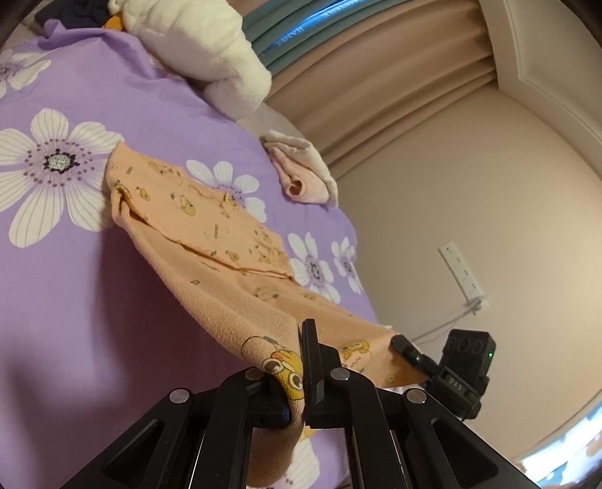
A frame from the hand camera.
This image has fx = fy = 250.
how far away is the spot at [256, 170] from the camera in this shot
No need to be exact. Tell me briefly.
Answer:
The spot at [256, 170] is at a depth of 0.61 m.
Please report the distance between the lens and the spot at [317, 433]. No need to be exact. Use a full sentence.
Answer:
The distance from the camera to the spot at [317, 433] is 0.29 m.
So how far away from us is the spot at [375, 260] in this picture? No need to be exact. Use a full sentence.
Answer:
The distance from the camera to the spot at [375, 260] is 1.37 m.
quick q: the spot at [294, 66] under 2.5 m from the cam? (Y/N)
Answer:
Y
The spot at [404, 307] to the spot at [228, 406], how far? No need to be exact. Use a full sentence.
Answer:
A straight line from the spot at [404, 307] to the spot at [228, 406] would be 1.28 m long.
From the camera, how far is the spot at [228, 406]? No need to be exact. Answer in a sentence.
Answer:
The distance between the camera and the spot at [228, 406] comes out to 0.06 m.
